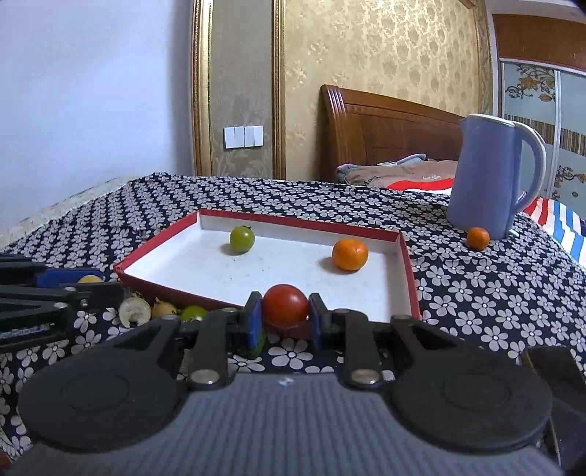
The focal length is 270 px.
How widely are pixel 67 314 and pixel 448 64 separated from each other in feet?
8.323

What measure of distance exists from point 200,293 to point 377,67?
5.341 feet

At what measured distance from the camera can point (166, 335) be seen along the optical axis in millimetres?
74

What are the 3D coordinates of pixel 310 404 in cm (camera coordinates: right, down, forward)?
(0.5, 3.6, 4.9)

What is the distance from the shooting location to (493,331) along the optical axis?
21.4cm

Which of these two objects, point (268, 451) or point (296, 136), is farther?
point (296, 136)

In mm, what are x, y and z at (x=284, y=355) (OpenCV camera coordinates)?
(-1, 106, 217)

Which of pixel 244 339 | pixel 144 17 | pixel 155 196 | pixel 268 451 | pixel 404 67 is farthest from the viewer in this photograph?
pixel 404 67

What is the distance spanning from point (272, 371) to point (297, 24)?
1.419 m

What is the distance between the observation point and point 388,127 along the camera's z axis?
1.411 meters

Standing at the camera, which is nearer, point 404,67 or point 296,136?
point 296,136

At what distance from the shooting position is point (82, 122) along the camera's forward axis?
814 millimetres

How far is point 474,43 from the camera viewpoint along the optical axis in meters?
1.701

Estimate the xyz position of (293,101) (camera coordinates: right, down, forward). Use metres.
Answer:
(0.042, -0.622, 1.209)

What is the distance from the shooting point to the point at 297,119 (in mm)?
1249

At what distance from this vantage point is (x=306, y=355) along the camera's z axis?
8.55 inches

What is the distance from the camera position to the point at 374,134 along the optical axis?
1367mm

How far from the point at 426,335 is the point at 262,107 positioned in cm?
119.7

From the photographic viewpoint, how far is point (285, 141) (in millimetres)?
1216

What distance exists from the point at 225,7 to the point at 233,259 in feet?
3.698

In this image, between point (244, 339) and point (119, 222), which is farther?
point (119, 222)

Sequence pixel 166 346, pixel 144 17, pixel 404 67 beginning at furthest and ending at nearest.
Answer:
pixel 404 67
pixel 144 17
pixel 166 346

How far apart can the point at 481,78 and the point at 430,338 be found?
3.030 meters
